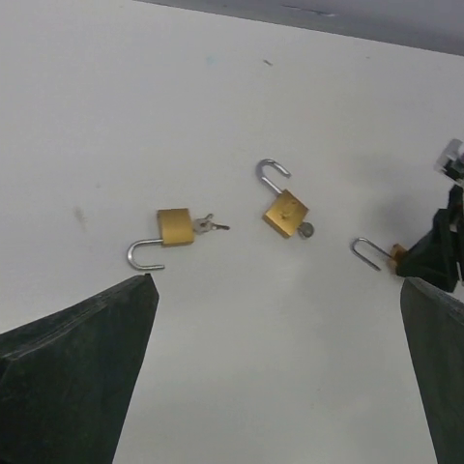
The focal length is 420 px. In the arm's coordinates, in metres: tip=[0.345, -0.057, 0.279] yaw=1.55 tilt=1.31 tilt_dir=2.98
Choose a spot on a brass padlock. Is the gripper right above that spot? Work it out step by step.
Brass padlock: at (285, 215)
Where the gripper would land: (147, 355)
Offset right in the image ≈ 0.130 m
Offset up in the image ≈ 0.162 m
Image right, in the arm's axes = (cos(yaw), sin(yaw)) = (cos(1.55), sin(1.55)) = (0.021, 1.000)
Image up, in the arm's axes = (-sin(yaw), cos(yaw)) = (-1.000, 0.021)
Move = offset right × image right + offset up × image up = 0.130 × (0.021, 1.000) + 0.162 × (-1.000, 0.021) = (-0.159, 0.133) m
Goal = tip + move = (0.345, -0.057) + (-0.159, 0.133) = (0.186, 0.076) m
Length of the move = √((-0.159)² + 0.133²) = 0.207 m
Lined up (within 0.02 m)? 0.207 ≥ 0.02, so no
